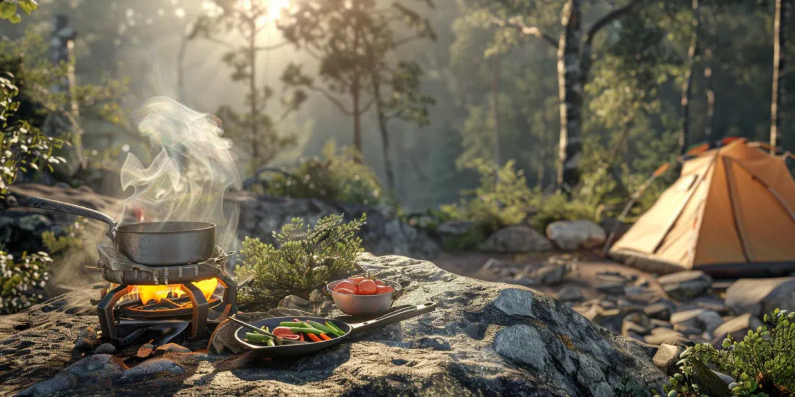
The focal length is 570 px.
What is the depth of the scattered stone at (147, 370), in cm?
272.9
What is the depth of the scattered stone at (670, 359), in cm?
353.5
